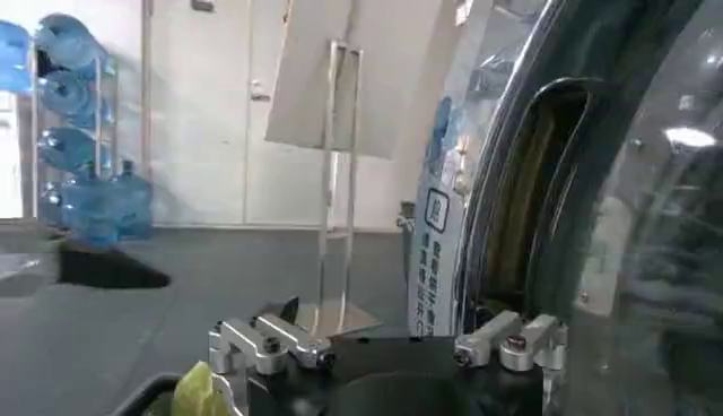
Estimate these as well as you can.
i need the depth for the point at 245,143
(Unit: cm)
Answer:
292.4 cm
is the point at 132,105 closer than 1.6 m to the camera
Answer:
no
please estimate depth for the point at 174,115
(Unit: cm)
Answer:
277.8 cm
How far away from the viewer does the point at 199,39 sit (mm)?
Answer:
2716 mm
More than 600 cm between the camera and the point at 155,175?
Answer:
no
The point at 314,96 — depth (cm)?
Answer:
127.3 cm
